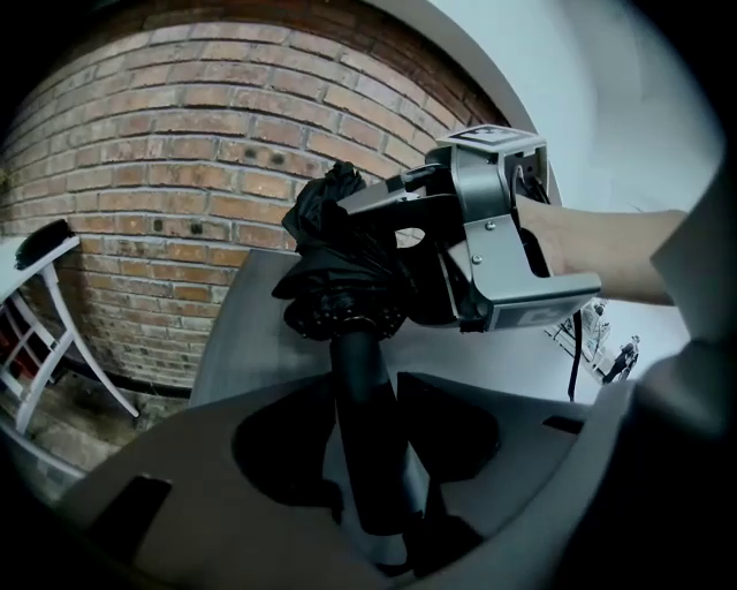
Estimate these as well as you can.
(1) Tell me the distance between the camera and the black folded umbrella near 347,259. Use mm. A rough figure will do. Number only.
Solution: 115
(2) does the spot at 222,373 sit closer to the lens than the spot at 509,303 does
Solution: no
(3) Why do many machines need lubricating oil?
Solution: Oil reduces friction and wear between moving parts.
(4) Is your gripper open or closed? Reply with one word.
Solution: Closed
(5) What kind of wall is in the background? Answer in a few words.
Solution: A brick wall
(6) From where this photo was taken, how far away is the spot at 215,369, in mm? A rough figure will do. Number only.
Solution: 131
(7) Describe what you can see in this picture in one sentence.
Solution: A black folded umbrella is between the gripper's jaws above a grey surface, with a second metal gripper device on a person's arm reaching towards its fabric, in front of a brick wall.
